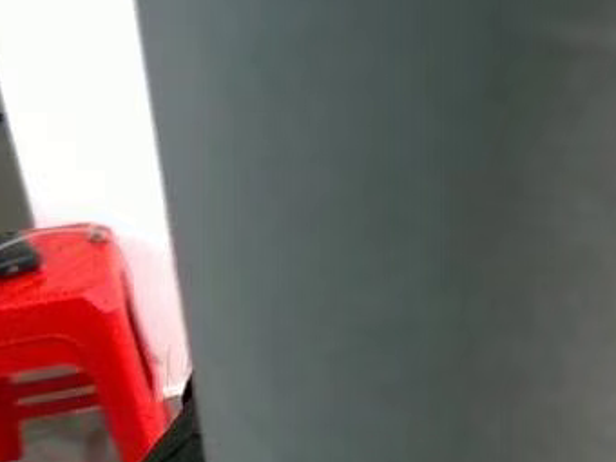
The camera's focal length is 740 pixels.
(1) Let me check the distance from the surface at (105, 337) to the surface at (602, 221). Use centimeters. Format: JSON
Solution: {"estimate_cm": 101.5}
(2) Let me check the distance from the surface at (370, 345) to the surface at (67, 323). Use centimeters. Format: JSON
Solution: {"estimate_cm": 99.4}
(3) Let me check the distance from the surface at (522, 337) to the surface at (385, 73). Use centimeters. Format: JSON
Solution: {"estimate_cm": 2.9}
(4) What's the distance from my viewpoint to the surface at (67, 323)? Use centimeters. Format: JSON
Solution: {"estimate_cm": 101.1}
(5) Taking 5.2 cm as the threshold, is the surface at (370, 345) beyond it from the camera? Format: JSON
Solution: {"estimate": true}
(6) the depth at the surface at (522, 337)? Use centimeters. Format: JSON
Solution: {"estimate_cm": 7.2}
